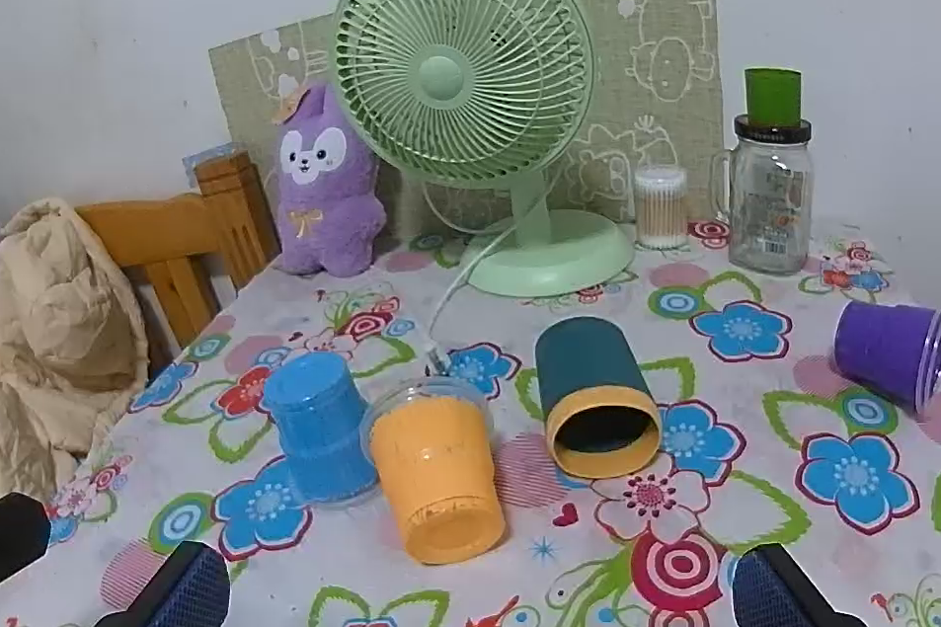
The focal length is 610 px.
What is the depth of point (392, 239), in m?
0.73
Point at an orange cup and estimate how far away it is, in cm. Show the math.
Location: (427, 436)
Edges: (412, 384), (469, 556)
Span in the image = sqrt((469 - 412)**2 + (556 - 384)**2) = 181 px
Actual span ~ 9.9 cm
Distance from the camera = focal length * actual span / span in the image = 610 * 9.9 / 181 = 33.4 cm
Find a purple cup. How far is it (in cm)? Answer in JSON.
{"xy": [888, 347], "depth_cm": 33.3}
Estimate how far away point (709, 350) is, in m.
0.44
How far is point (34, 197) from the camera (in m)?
0.80
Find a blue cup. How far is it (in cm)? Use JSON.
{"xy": [312, 396], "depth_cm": 33.4}
